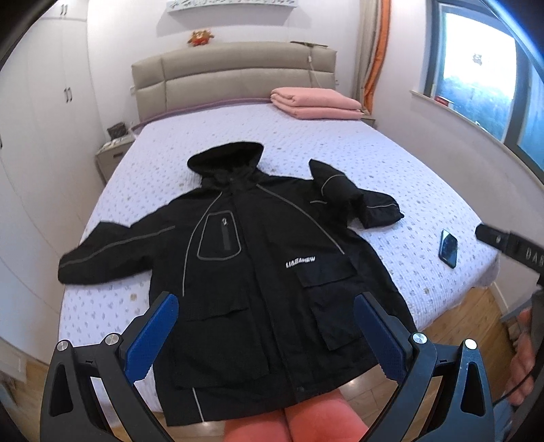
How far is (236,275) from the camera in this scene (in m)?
0.472

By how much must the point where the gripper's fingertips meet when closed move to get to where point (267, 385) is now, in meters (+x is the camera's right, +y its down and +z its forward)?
(-0.005, 0.244, 0.181)

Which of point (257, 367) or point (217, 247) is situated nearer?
point (257, 367)

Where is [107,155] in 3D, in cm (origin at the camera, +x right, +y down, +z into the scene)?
(-151.0, -71.8, 141.6)

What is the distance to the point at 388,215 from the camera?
60.4 cm

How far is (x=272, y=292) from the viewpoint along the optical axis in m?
0.443

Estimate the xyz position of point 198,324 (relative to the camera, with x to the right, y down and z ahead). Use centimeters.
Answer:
(-14.8, 18.8, 38.6)

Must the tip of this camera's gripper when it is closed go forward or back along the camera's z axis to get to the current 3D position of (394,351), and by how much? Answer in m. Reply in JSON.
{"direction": "back", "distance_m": 0.065}

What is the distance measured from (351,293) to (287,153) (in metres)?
0.702

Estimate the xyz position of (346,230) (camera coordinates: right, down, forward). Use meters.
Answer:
(0.211, -0.006, 0.554)

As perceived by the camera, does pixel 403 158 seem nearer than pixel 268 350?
No

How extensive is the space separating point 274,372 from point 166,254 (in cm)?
37.0

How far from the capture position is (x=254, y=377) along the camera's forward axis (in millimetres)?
316

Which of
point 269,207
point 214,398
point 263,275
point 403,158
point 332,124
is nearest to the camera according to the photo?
point 214,398

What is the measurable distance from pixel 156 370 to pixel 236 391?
159 millimetres

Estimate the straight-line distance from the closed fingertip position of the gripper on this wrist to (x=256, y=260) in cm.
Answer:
36.5

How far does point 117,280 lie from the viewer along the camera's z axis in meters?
0.443

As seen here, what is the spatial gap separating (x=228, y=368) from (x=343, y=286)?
30.4 centimetres

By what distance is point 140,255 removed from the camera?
0.462 meters

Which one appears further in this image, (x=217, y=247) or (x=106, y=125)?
(x=106, y=125)

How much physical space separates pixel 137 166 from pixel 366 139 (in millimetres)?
1336

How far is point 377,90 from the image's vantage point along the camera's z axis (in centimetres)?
172.5

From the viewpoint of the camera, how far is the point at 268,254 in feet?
1.654

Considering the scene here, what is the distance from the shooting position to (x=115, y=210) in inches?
25.09

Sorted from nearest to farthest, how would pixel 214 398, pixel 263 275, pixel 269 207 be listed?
pixel 214 398, pixel 263 275, pixel 269 207

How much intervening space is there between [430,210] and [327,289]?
2.059 feet

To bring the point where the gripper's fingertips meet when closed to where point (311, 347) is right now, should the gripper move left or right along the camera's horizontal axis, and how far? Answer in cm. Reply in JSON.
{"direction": "right", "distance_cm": 8.2}
